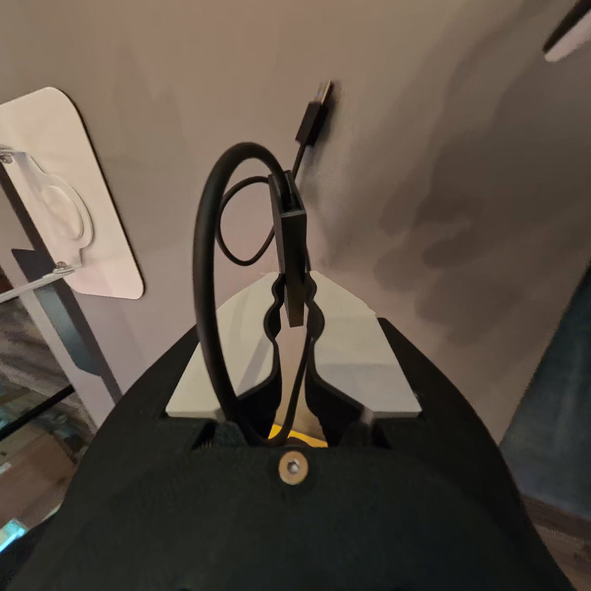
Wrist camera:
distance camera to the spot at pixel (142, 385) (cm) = 7
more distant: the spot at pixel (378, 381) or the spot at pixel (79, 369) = spot at pixel (79, 369)
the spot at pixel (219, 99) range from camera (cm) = 19
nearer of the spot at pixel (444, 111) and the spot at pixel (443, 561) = spot at pixel (443, 561)
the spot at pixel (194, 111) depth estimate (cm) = 20
